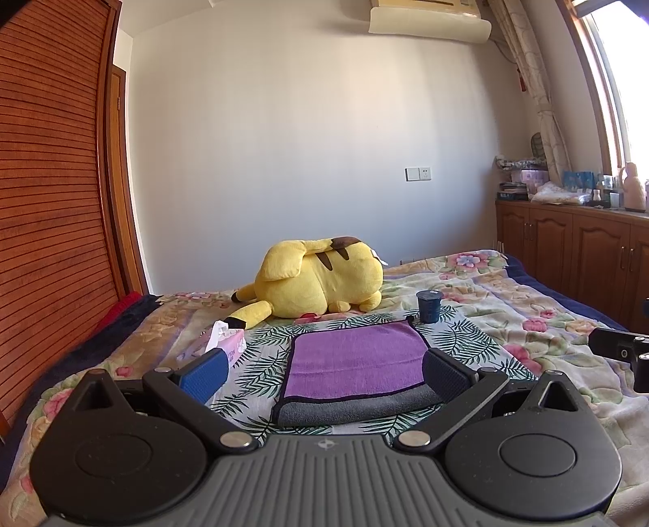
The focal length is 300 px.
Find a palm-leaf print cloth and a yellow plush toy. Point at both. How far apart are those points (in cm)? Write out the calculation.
Palm-leaf print cloth: at (246, 399), depth ~ 45.3 cm
Yellow plush toy: at (300, 279), depth ~ 82.8 cm
Offset in the image plane ~ 20.7 cm
Depth offset = 82.8 - 45.3 = 37.5 cm
Total distance = sqrt(offset in the image plane**2 + depth offset**2) = sqrt(20.7**2 + 37.5**2) = 42.8 cm
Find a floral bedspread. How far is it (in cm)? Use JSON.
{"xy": [539, 332], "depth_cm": 56.1}
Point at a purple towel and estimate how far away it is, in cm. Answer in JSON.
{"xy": [357, 374], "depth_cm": 50.9}
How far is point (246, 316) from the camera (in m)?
0.767
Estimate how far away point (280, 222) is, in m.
1.803
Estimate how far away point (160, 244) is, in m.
1.791
